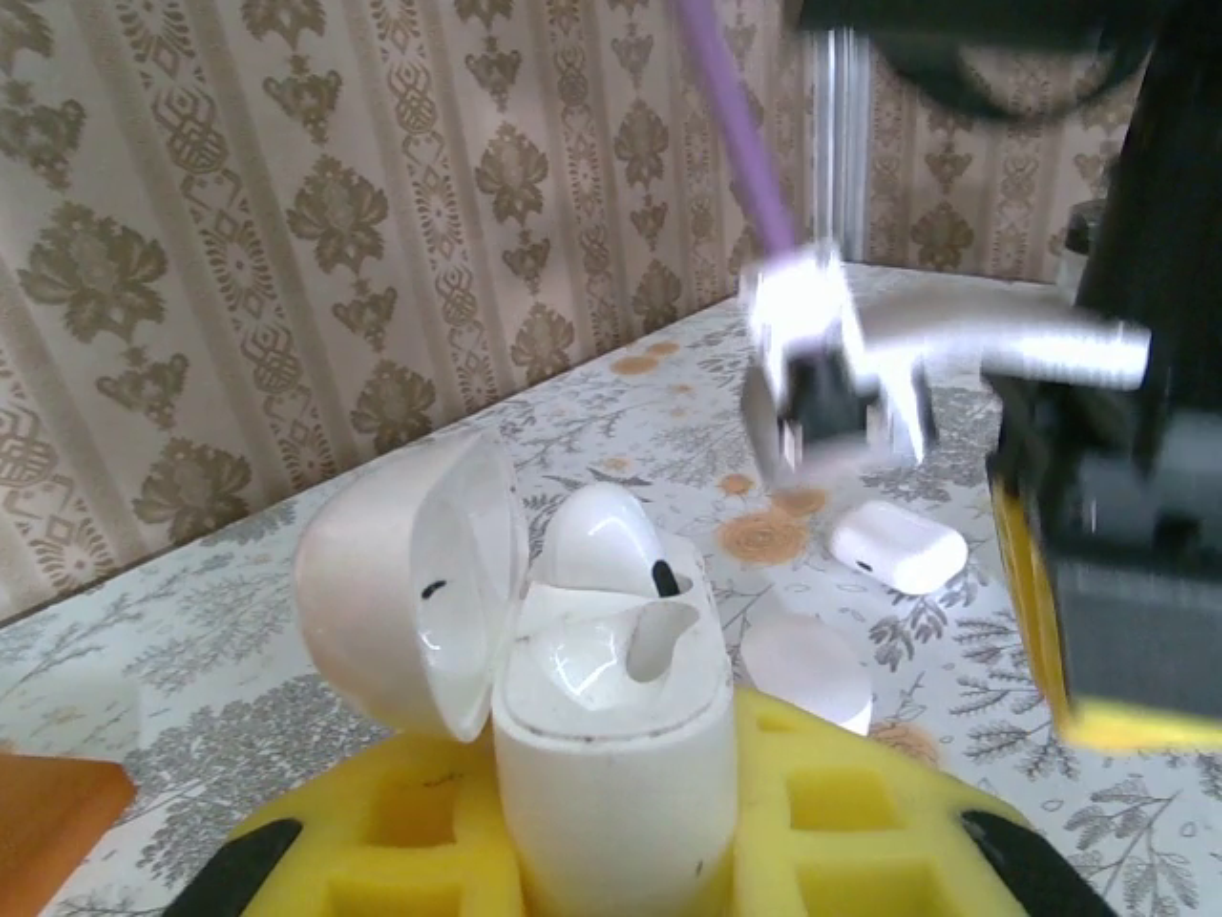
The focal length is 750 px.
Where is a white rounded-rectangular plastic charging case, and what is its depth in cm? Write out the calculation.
Pixel: (600, 677)
Edge pixels: (378, 467), (728, 851)
Size in pixels = √((728 - 378)² + (851 - 467)²) = 520 px
Physical size ≈ 4.5 cm
Distance = focal length · physical size / size in pixels = 750 · 4.5 / 520 = 6.5 cm
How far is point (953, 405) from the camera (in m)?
0.494
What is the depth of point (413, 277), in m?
0.525
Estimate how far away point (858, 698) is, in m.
0.257
